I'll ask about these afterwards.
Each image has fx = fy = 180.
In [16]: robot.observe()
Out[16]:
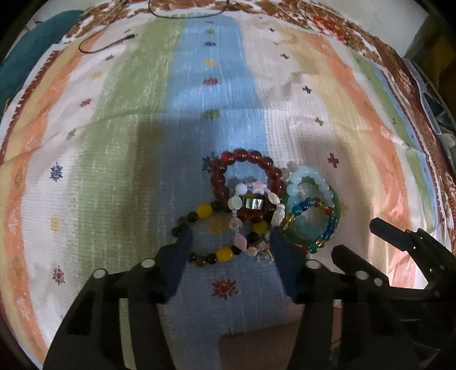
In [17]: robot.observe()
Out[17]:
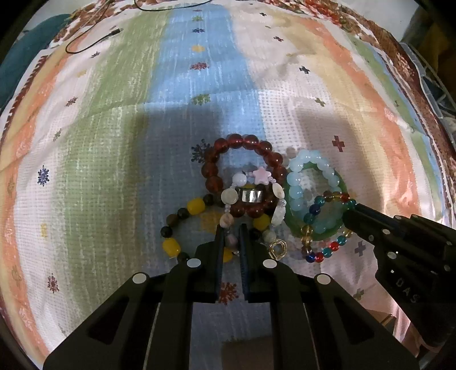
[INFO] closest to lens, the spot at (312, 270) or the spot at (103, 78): spot at (312, 270)
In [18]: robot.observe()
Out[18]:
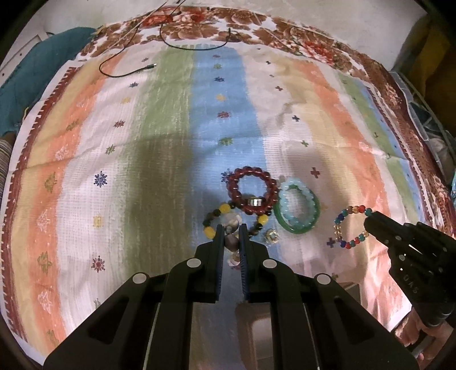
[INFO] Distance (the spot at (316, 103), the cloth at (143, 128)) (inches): 15
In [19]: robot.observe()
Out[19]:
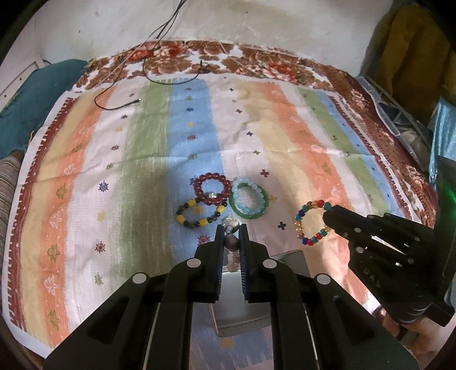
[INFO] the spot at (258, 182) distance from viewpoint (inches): 14
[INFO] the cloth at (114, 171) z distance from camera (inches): 12
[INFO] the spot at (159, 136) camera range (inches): 15
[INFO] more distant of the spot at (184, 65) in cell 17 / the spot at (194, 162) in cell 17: spot at (184, 65) in cell 17
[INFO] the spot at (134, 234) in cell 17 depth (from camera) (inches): 5
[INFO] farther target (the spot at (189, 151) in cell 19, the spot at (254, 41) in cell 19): spot at (254, 41) in cell 19
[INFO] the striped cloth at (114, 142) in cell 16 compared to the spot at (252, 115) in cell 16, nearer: striped cloth at (114, 142) in cell 16
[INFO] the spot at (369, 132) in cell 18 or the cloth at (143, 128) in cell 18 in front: cloth at (143, 128) in cell 18
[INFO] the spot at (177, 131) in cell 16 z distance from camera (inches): 7
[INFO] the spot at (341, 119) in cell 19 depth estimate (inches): 24
